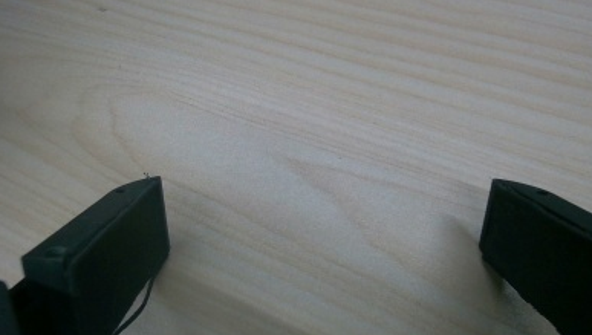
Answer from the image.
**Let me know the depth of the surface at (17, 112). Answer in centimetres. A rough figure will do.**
The depth is 12 cm.

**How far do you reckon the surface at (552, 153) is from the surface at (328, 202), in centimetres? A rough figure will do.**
About 8 cm, straight-line.

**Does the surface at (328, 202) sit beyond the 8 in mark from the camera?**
no

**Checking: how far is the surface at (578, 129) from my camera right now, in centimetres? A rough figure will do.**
12 cm from the camera.

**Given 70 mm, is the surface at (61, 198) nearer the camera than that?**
no

